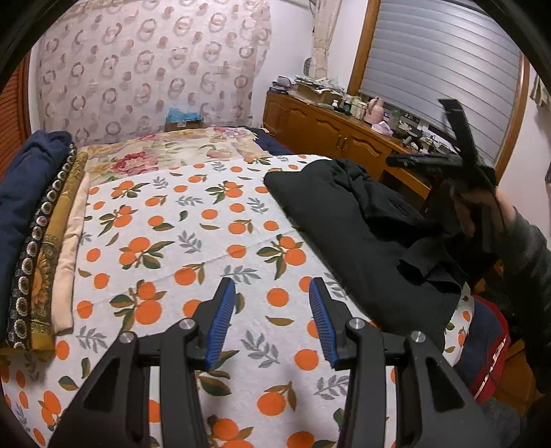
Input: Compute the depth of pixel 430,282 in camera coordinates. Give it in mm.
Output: 208
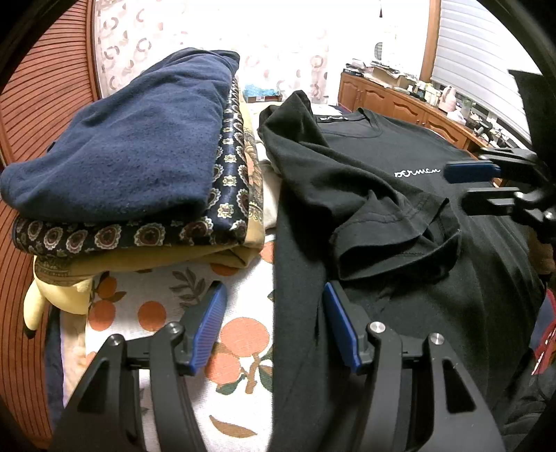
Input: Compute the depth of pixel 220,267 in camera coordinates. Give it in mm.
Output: 140
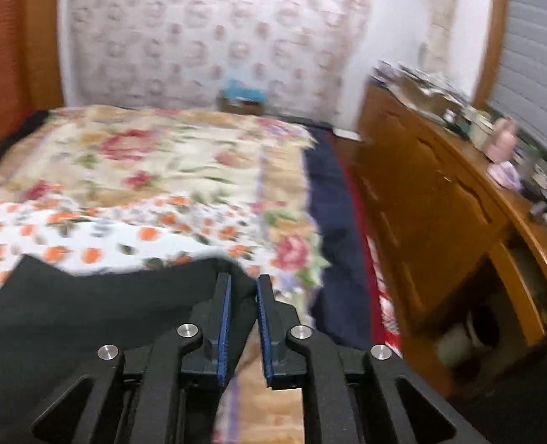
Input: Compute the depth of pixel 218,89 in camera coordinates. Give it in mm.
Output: 1719
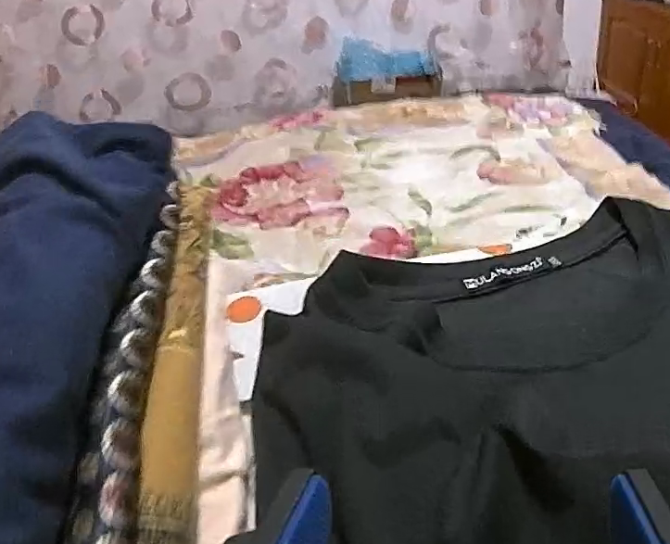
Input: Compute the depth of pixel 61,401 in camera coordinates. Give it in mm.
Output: 148
